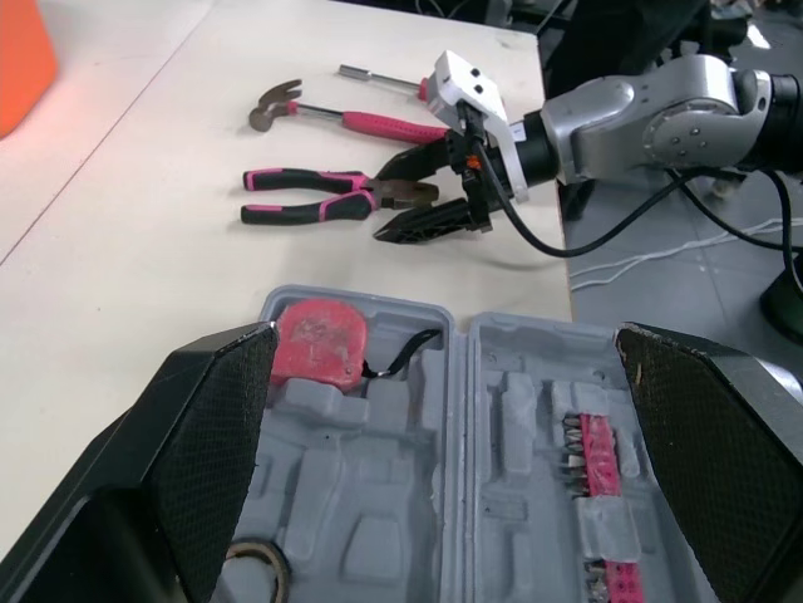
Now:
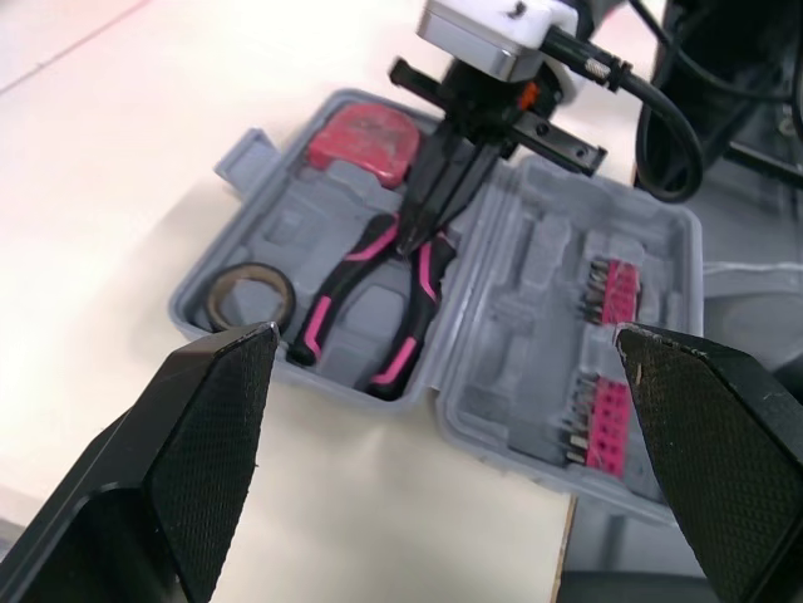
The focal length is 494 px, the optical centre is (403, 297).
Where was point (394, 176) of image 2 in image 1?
[353, 381]
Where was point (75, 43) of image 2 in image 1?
out of view
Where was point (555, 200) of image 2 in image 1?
[512, 359]
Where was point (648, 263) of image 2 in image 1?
[613, 402]
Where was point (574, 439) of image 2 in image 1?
out of view
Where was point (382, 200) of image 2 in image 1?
[347, 412]
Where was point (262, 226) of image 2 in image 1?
hidden
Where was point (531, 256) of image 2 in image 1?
[508, 438]
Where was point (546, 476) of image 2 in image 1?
out of view
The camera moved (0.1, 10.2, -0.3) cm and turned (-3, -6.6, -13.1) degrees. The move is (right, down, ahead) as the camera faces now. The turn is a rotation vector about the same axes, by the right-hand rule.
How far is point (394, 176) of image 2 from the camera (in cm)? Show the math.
In image 1: (353, 381)
Lens distortion: small
Corrected for the turn = (353, 381) rotated by (3, 6.6, 13.1) degrees = (395, 347)
Parallax in y = 347 - 176 = 171 px
Pixels from centre = 347 - 297 = 50 px
Depth = (focal length × move down - pixels from centre × move ahead) / parallax = (494 × 10.2 - 50 × (-0.3)) / 171 = (5038.8 - (-15)) / 171 = 5053.8 / 171 = 29.6 cm
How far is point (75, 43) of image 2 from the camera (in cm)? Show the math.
In image 1: out of view, so can't triangulate
Depth ≈ 35.8 cm
